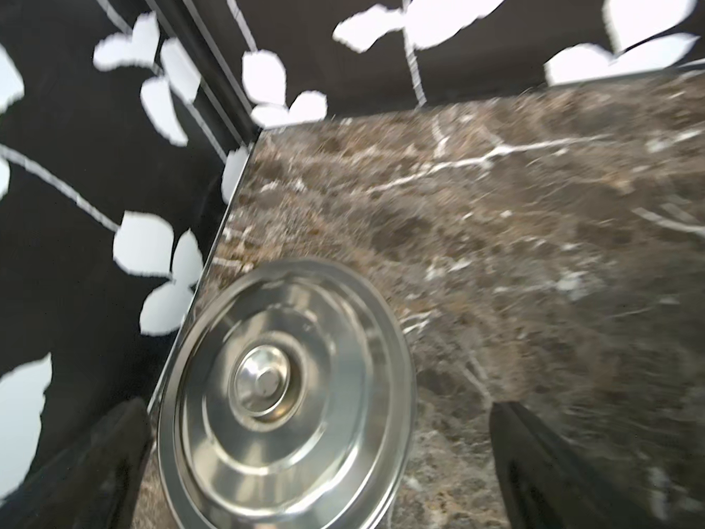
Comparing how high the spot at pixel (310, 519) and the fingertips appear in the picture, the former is lower.
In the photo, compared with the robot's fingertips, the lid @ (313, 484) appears lower.
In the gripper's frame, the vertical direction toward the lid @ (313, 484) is down.
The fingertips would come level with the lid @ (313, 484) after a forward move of 101 mm.
